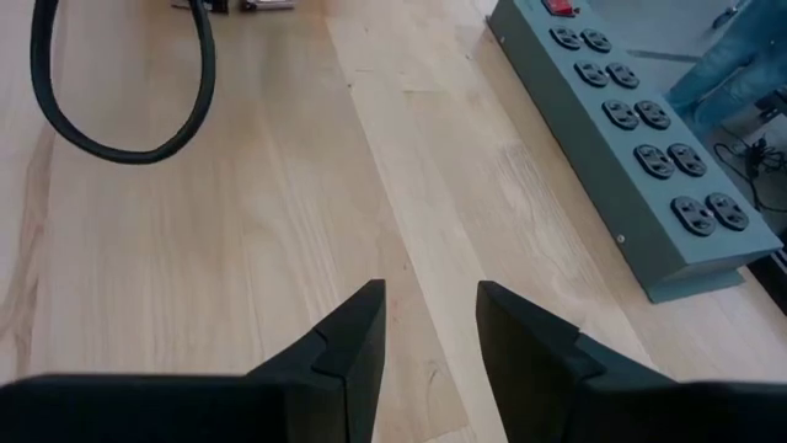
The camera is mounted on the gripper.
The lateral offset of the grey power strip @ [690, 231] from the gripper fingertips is 19.3 centimetres right.
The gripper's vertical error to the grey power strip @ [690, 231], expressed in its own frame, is 4.6 centimetres down.
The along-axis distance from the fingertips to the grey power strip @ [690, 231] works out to 16.0 centimetres.
